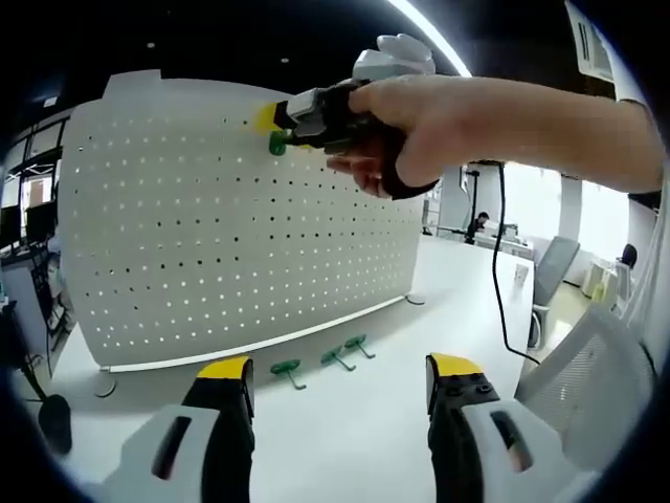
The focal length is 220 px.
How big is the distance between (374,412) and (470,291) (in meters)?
0.581

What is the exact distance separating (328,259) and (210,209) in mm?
207

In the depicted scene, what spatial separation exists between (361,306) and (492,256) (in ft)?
4.422

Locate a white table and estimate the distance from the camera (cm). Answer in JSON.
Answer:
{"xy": [366, 430], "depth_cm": 19.3}

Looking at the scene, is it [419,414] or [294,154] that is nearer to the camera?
[419,414]

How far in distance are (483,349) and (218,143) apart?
0.550 metres

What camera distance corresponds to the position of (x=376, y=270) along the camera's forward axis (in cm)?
46.8

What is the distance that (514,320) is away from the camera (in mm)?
437

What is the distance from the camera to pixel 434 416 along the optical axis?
6.2 centimetres

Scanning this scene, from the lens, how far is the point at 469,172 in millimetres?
1809

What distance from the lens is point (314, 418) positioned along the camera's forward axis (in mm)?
207

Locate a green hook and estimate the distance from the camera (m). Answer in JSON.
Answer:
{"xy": [277, 141], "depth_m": 0.265}

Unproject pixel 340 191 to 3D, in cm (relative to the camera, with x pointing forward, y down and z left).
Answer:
(35.8, -10.7, -0.5)

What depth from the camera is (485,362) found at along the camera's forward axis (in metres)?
0.299

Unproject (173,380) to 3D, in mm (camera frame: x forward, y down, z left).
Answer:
(206, 173, 228)

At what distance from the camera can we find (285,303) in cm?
34.1

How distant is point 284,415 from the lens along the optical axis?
0.205 metres

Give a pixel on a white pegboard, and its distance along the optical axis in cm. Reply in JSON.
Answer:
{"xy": [230, 241], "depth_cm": 26.4}

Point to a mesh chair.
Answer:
[586,356]

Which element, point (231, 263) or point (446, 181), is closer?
point (231, 263)

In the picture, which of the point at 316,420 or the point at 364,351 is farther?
the point at 364,351

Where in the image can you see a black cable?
(496,272)
